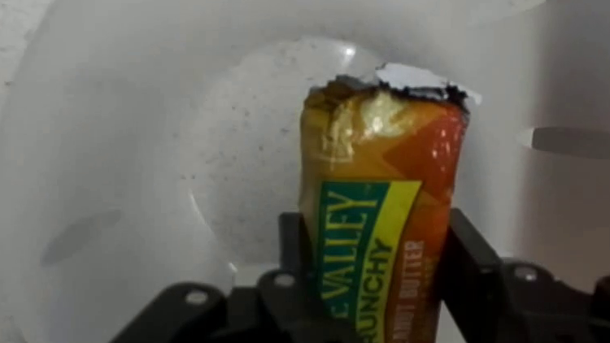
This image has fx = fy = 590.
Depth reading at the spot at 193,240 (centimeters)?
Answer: 25.7
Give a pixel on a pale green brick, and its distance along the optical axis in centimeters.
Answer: Can't see any pale green brick.
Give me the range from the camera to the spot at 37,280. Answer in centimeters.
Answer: 20.3
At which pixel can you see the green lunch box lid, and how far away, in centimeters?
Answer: Green lunch box lid not visible.
